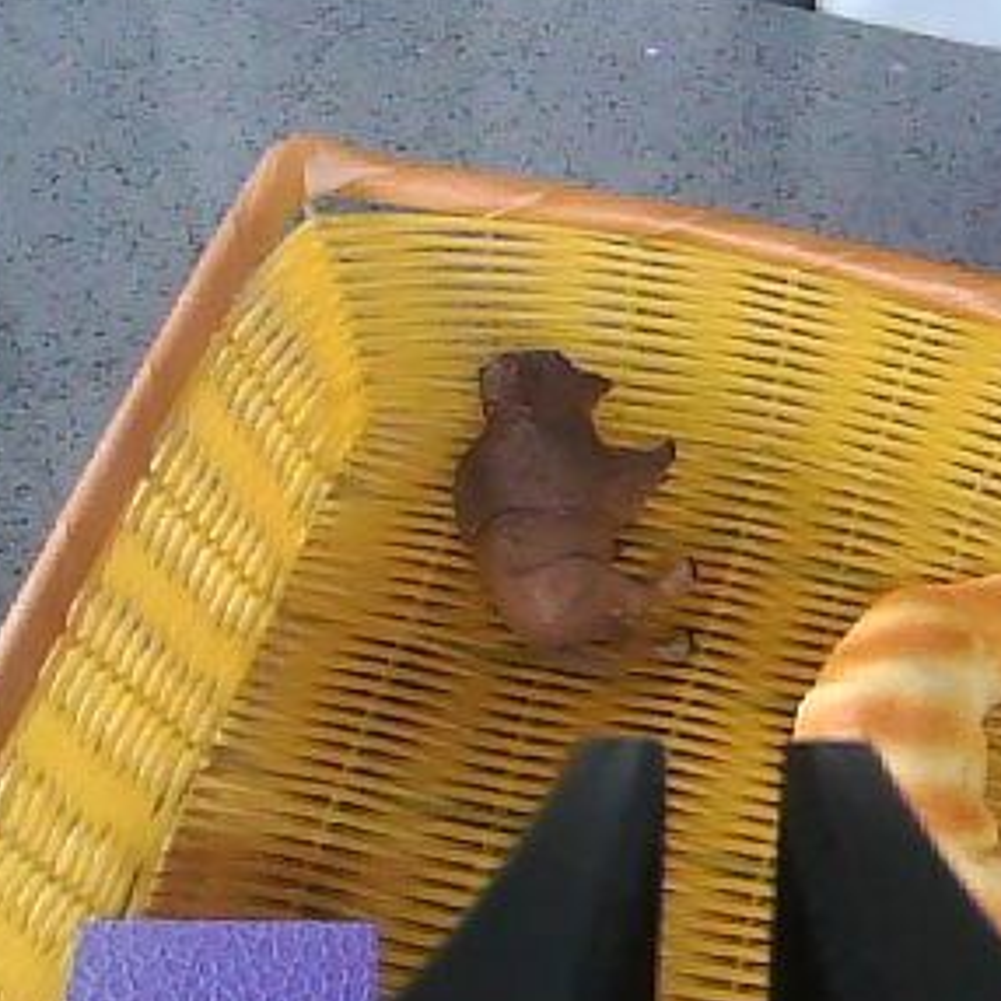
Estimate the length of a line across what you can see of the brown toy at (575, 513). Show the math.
True size: about 7.9 cm
Opposite edges: (575, 365), (575, 649)
Size in the image = 649 - 365 = 284 px
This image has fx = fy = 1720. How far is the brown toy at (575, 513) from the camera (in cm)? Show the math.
Distance from the camera = focal length * true size / size in the image = 1720 * 7.9 / 284 = 47.8 cm
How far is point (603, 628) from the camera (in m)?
0.463
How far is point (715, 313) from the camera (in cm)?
49.2
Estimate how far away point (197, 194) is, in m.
0.562
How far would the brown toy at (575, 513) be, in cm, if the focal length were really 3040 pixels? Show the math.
Distance from the camera = focal length * true size / size in the image = 3040 * 7.9 / 284 = 84.6 cm
